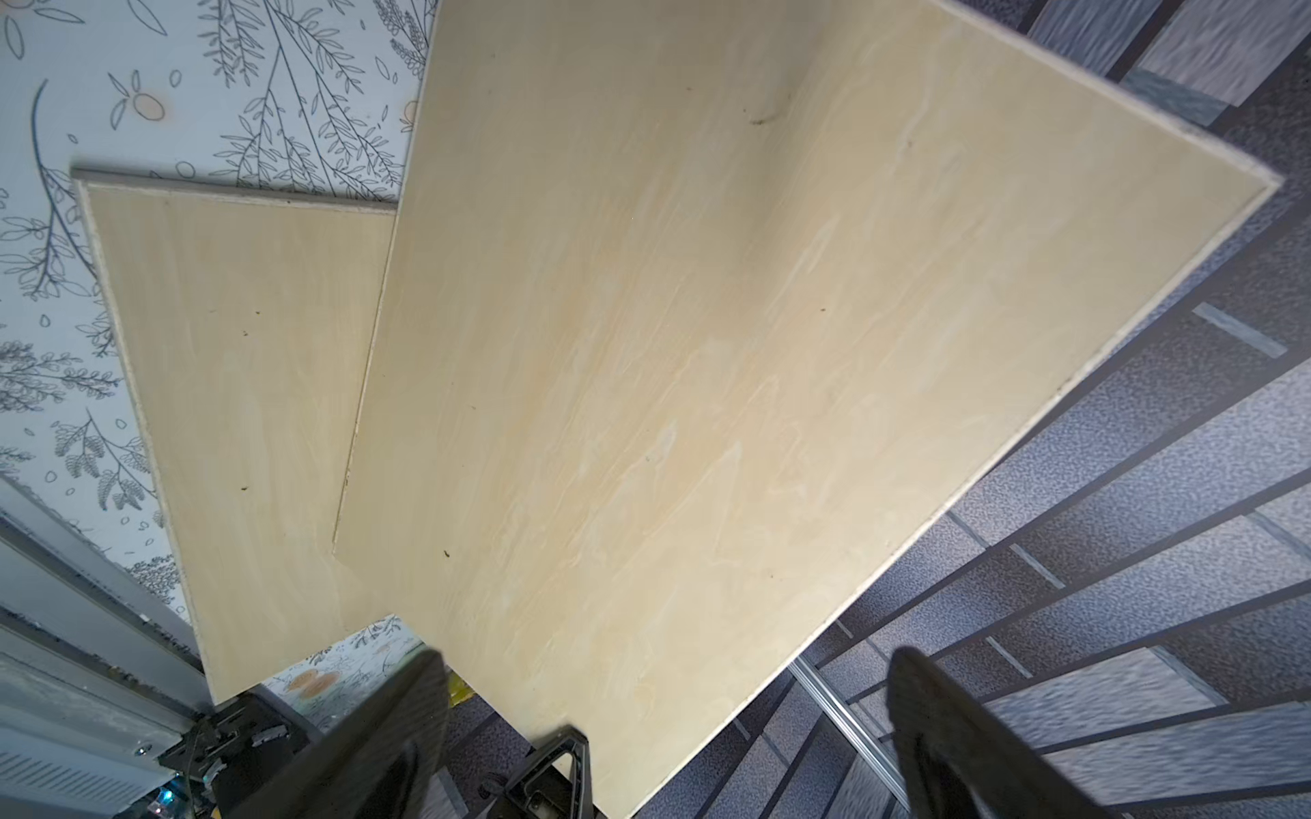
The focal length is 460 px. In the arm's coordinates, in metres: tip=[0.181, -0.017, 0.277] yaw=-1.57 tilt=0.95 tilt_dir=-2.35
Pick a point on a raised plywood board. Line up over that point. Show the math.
Raised plywood board: at (709, 397)
Spot straight below the gripper: (202, 109)
Gap right in the picture ~ 0.084 m
Gap up in the picture ~ -0.069 m
Picture right, in the arm's axes = (cos(yaw), sin(yaw)) = (cos(-1.57), sin(-1.57)) = (0.001, -1.000)
Picture up, in the arm's axes = (-sin(yaw), cos(yaw)) = (1.000, 0.001)
Move = gap right * picture right + gap up * picture up = 0.084 * (0.001, -1.000) + (-0.069) * (1.000, 0.001) = (-0.069, -0.084) m
Goal = tip + move = (0.181, -0.017) + (-0.069, -0.084) = (0.112, -0.101) m
Distance to move = sqrt((-0.069)**2 + (-0.084)**2) = 0.109 m
Lined up before the move (within 0.02 m)? 0.109 >= 0.02, so no
